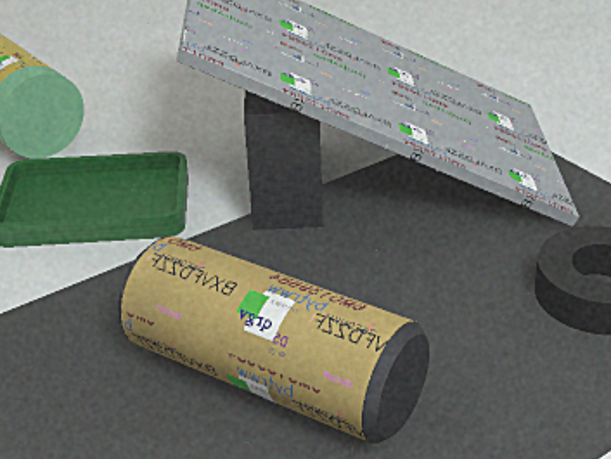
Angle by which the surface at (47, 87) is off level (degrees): 90°
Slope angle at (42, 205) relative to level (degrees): 0°
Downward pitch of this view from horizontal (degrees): 34°
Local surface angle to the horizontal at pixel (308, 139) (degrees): 90°
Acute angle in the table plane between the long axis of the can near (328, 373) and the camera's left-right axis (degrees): 33°
